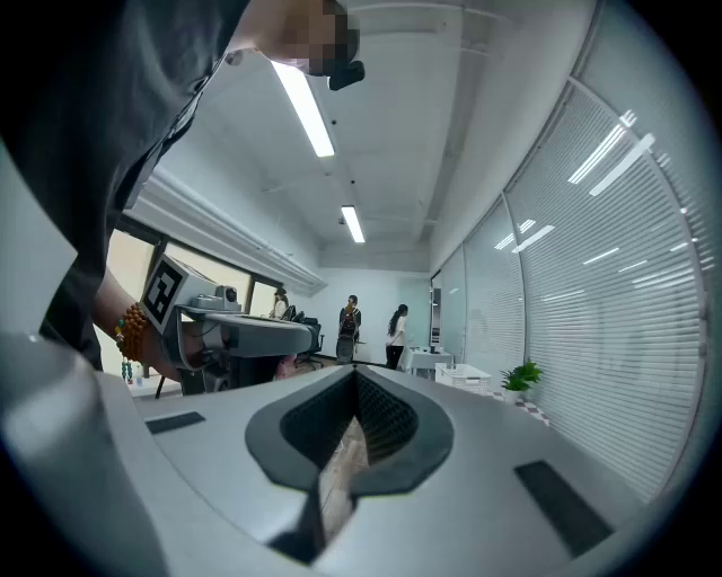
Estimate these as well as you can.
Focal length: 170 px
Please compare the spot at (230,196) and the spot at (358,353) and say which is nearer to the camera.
The spot at (230,196)
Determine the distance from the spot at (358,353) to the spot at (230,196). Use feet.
About 13.7 ft
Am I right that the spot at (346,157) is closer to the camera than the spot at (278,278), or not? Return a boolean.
True
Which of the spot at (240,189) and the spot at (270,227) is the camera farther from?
The spot at (270,227)
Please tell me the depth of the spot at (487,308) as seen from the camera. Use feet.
About 5.0 ft
